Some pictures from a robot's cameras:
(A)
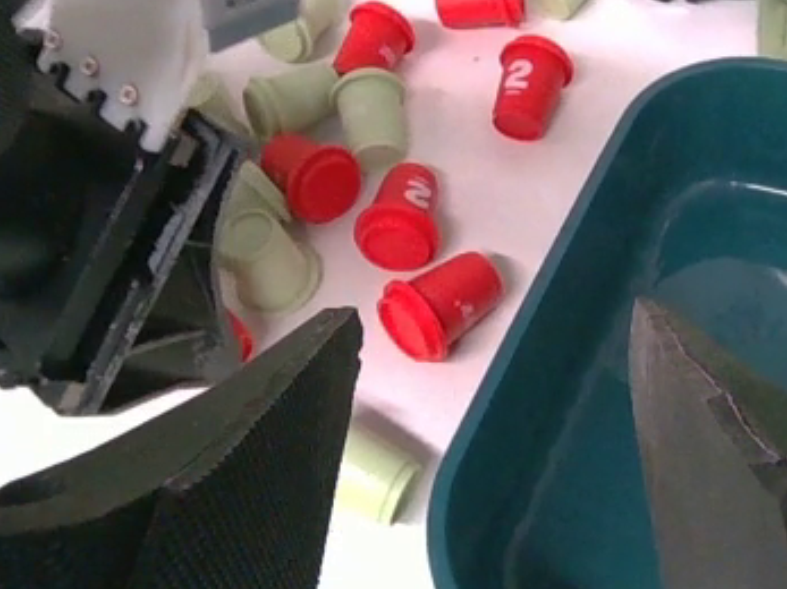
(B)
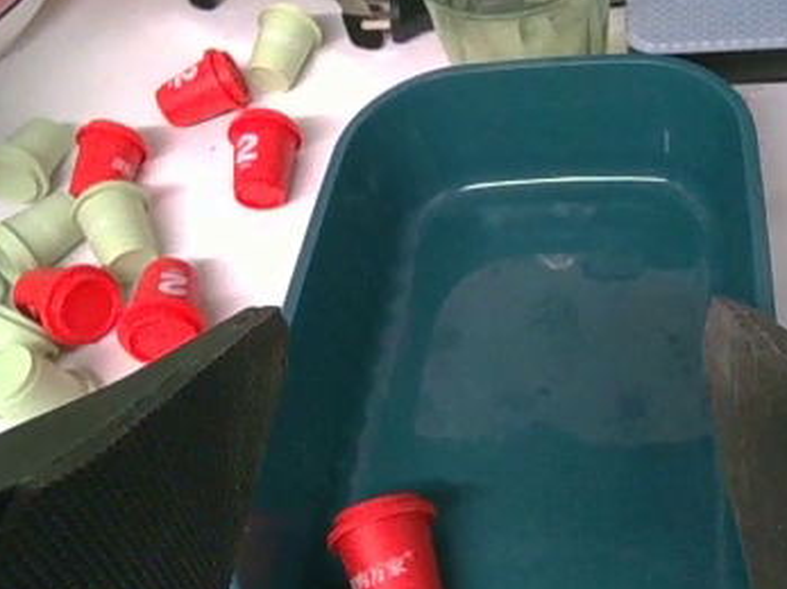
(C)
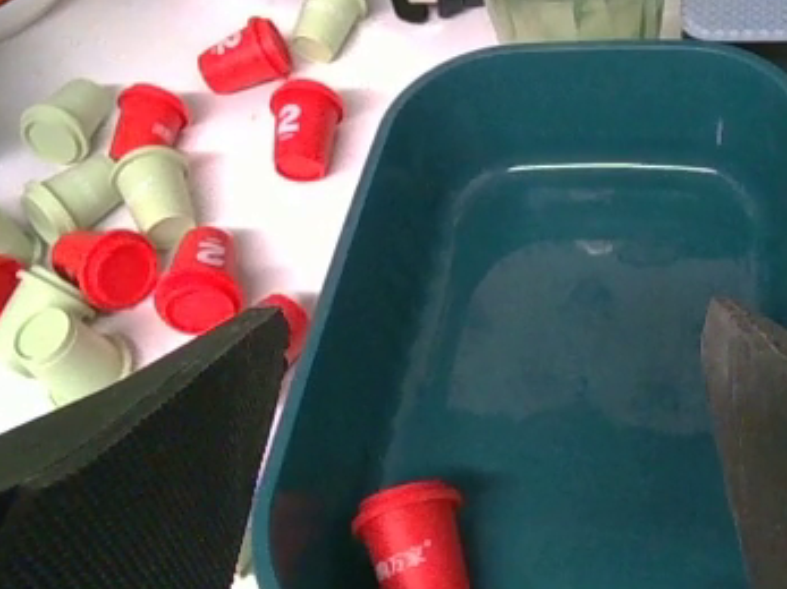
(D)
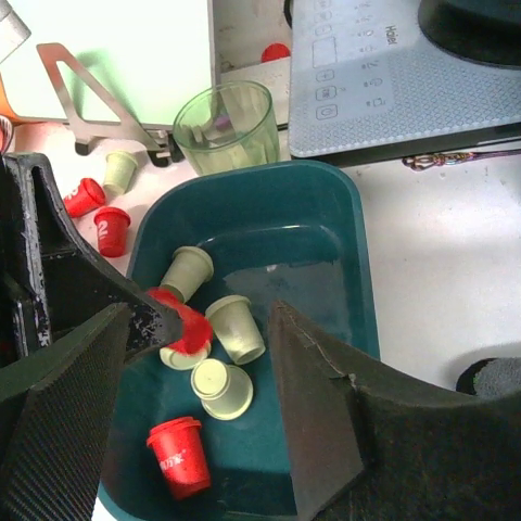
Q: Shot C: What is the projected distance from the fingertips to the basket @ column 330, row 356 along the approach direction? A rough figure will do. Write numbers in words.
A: eight centimetres
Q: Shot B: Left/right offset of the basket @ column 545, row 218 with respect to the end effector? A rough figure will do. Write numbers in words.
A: right three centimetres
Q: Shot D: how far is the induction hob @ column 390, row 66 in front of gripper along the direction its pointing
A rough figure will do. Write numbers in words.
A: twenty-eight centimetres
